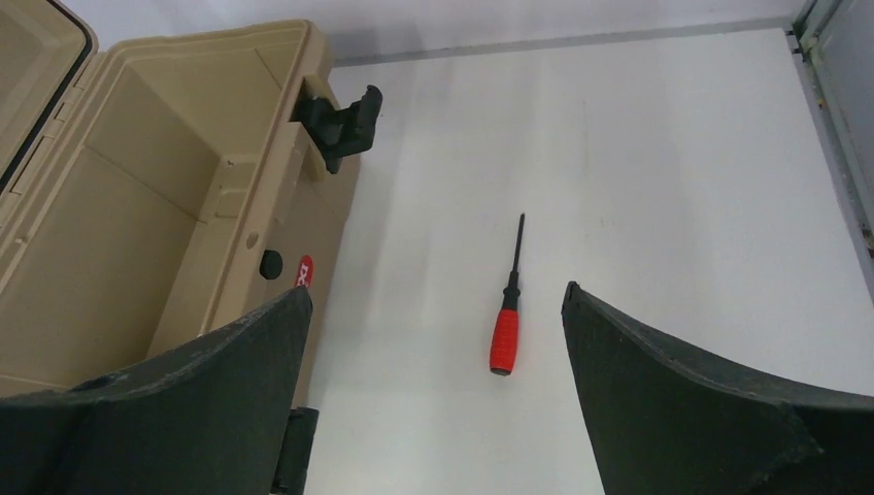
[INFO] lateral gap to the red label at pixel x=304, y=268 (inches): 4.8 to the left
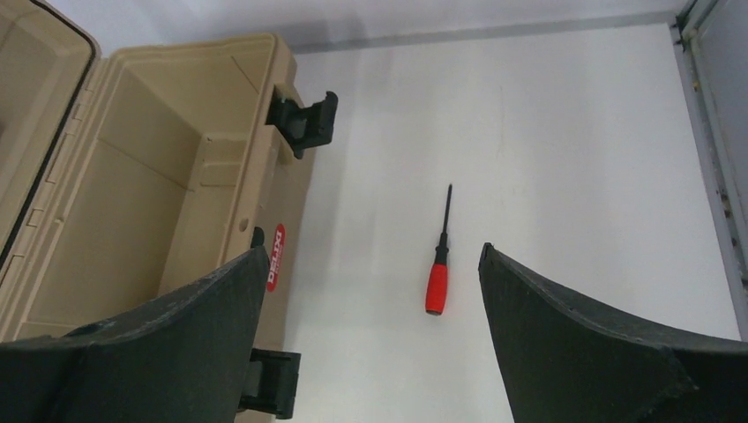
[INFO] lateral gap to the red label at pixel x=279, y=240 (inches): 4.4 to the left
